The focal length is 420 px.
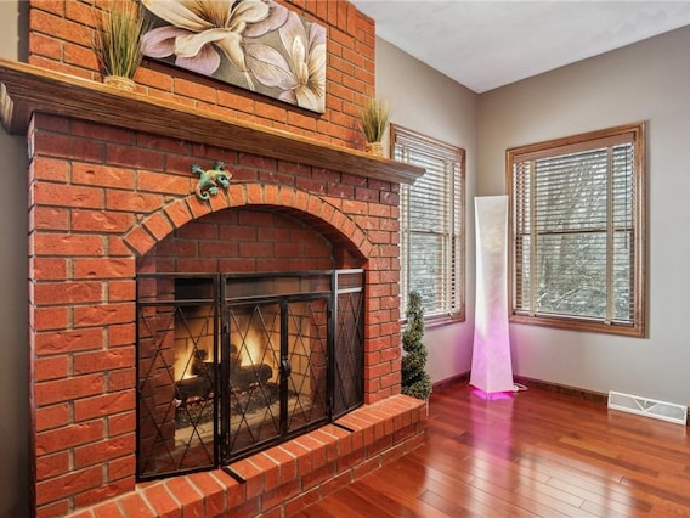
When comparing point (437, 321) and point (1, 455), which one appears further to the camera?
point (437, 321)

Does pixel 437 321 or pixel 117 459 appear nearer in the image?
pixel 117 459

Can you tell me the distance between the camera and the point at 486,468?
88.7 inches

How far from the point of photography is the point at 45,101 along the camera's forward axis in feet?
4.57

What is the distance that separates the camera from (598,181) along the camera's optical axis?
3330 millimetres

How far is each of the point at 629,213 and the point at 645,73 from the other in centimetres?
103

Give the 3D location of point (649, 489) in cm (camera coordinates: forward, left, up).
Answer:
(205, -151, -114)

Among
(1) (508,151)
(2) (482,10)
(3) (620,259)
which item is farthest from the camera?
(1) (508,151)

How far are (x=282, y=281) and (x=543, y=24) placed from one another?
253cm

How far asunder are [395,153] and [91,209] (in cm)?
220

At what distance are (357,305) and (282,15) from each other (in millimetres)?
1658

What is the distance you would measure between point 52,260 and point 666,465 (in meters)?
3.14

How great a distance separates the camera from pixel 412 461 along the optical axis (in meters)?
2.36

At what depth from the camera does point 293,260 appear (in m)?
2.41

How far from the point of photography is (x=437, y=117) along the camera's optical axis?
357cm

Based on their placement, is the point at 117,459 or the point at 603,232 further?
the point at 603,232

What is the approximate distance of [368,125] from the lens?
2.50 meters

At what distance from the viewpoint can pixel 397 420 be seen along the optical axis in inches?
94.5

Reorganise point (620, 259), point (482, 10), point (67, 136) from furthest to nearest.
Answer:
point (620, 259) > point (482, 10) > point (67, 136)

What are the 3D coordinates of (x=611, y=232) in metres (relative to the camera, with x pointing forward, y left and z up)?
(3.24, -2.09, 0.20)

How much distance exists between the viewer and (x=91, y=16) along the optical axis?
1.63m

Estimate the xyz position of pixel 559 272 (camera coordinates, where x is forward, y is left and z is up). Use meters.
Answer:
(3.54, -1.83, -0.12)

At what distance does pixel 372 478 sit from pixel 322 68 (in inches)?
89.1
